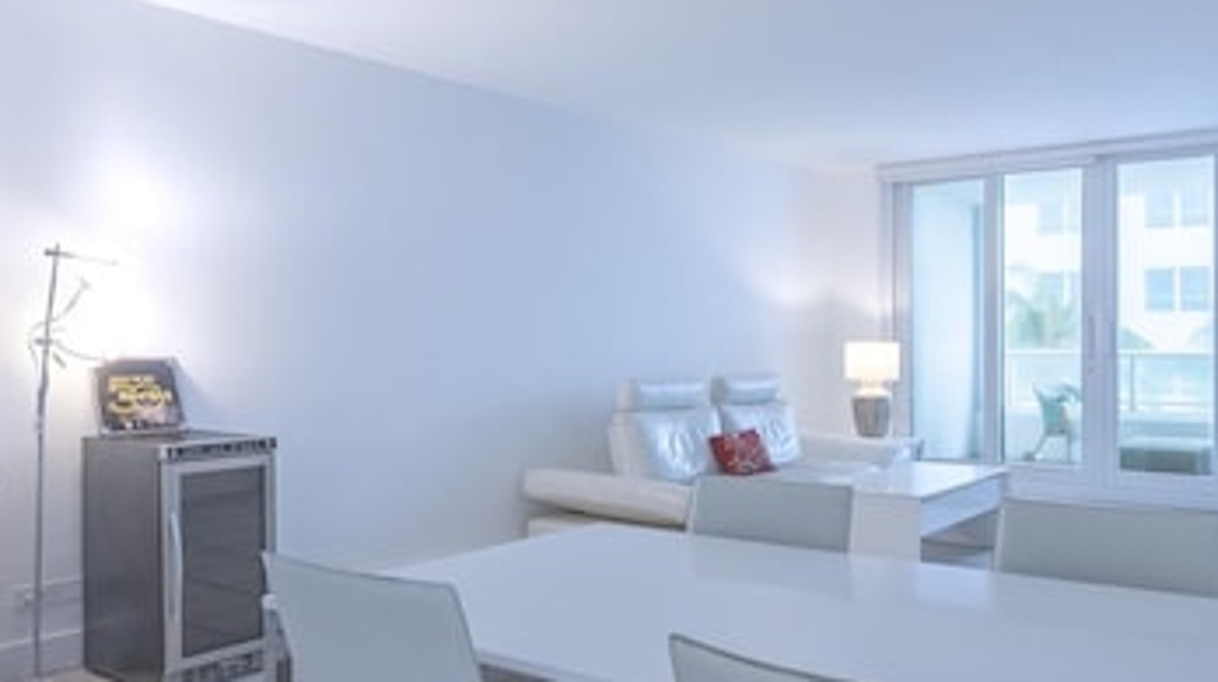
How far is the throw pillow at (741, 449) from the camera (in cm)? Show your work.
Opposite edges: (709, 452), (770, 452)
True span ≈ 30.6 cm
Span in pixels = 770 - 709 = 61 px
Focal length ≈ 1110 px
Depth = focal length * true span / span in pixels = 1110 * 30.6 / 61 = 556.8 cm
